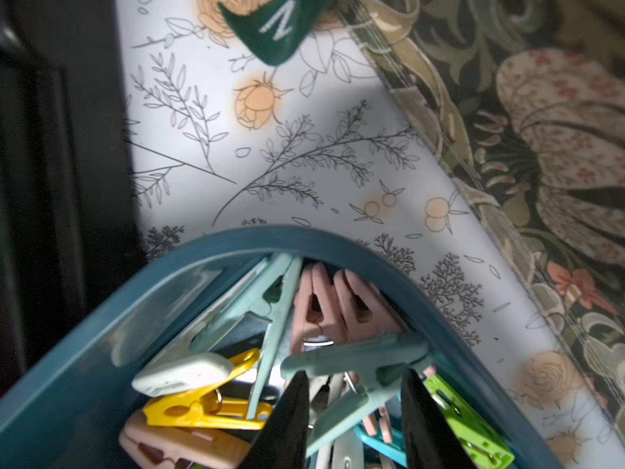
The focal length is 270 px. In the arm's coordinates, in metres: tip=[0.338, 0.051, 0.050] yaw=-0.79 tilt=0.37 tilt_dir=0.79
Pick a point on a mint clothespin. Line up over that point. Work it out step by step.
Mint clothespin: pixel (354, 355)
Going straight down, the gripper lands at: (353, 374)
Offset right in the picture ~ 0.000 m
Offset up in the picture ~ 0.007 m
Picture right, in the arm's axes = (cos(yaw), sin(yaw)) = (cos(-0.79), sin(-0.79)) = (0.704, -0.710)
Picture up, in the arm's axes = (-sin(yaw), cos(yaw)) = (0.710, 0.704)
Move = offset right * picture right + offset up * picture up = 0.000 * (0.704, -0.710) + 0.007 * (0.710, 0.704) = (0.005, 0.005) m
Target = tip + move = (0.338, 0.051) + (0.005, 0.005) = (0.343, 0.056) m
Length of the move = sqrt(0.005**2 + 0.005**2) = 0.007 m
Lined up before the move (within 0.02 m)? 0.007 < 0.02, so yes
